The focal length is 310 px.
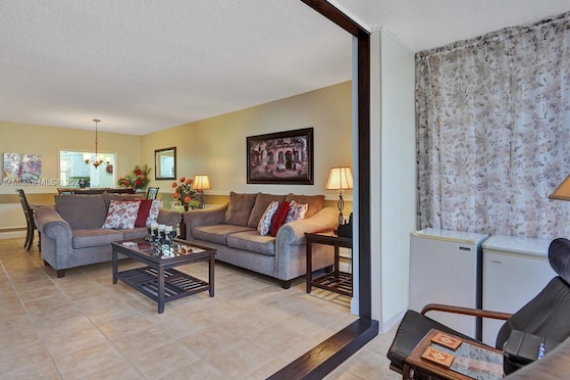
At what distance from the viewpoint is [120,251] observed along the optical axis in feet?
11.3

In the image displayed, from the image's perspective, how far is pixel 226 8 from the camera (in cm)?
225

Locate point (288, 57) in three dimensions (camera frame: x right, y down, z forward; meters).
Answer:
(0.03, -1.35, 3.14)

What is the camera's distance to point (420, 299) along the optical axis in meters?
2.62

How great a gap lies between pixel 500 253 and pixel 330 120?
2430 mm

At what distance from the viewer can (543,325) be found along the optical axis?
1.42m

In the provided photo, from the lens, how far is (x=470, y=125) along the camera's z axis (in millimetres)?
2712

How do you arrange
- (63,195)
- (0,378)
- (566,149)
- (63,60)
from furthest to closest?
(63,195)
(63,60)
(566,149)
(0,378)

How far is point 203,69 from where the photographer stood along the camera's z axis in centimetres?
350

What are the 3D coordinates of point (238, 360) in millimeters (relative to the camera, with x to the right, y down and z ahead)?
(-313, 1125, 2087)

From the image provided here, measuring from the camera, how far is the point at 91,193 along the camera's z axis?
6329mm

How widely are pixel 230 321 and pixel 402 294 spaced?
59.6 inches

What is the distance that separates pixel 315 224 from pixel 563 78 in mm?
2439

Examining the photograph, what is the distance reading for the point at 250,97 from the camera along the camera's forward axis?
4605 millimetres

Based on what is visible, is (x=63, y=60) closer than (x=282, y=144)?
Yes

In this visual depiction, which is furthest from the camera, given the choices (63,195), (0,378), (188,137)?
(188,137)

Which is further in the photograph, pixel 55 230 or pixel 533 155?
pixel 55 230

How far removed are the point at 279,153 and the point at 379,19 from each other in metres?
2.54

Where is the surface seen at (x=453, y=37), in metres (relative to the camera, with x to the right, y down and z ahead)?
(1.44, -1.31, 2.66)

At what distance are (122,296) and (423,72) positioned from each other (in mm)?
3705

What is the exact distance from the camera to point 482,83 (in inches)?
104

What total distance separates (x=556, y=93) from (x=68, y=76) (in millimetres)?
4839

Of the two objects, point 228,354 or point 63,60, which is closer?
point 228,354
